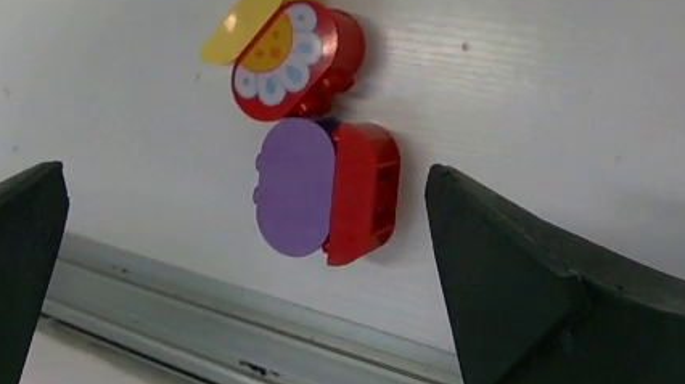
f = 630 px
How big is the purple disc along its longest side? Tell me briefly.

Measured end to end, the purple disc is approximately 6.1 cm.

